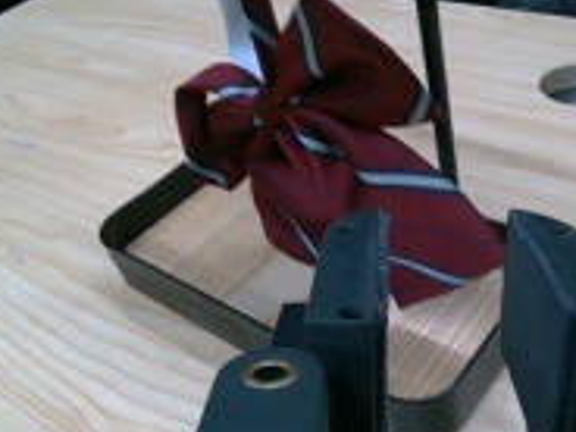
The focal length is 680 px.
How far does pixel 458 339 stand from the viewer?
268mm

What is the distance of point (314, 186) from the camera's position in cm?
26.3

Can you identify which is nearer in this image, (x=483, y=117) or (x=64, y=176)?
(x=483, y=117)

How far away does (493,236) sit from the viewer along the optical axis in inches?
8.92

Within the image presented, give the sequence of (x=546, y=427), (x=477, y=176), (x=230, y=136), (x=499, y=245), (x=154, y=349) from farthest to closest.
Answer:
(x=477, y=176)
(x=154, y=349)
(x=230, y=136)
(x=499, y=245)
(x=546, y=427)

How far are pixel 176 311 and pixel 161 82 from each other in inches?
9.64

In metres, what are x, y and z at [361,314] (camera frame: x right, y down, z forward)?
(0.008, 0.011, 0.075)

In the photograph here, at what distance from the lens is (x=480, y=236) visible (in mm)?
228

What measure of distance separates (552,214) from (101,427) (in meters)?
0.23

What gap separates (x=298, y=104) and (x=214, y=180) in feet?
0.26

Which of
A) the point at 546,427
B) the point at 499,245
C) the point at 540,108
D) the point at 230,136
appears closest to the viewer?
the point at 546,427

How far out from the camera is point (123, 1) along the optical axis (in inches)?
26.25

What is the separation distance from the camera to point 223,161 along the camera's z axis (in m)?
0.30

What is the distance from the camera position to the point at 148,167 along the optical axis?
43.6 centimetres

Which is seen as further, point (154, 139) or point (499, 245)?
point (154, 139)

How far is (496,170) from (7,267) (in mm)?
268

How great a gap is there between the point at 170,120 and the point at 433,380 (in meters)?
0.29

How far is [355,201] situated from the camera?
0.25 m

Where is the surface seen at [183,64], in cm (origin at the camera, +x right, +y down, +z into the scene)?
(-7.7, -11.5, 54.0)

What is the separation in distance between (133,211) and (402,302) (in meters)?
0.15

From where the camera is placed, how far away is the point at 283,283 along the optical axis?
31.6cm

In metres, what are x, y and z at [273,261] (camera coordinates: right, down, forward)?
(-0.006, 0.022, 0.328)

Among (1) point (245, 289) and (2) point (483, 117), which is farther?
(2) point (483, 117)
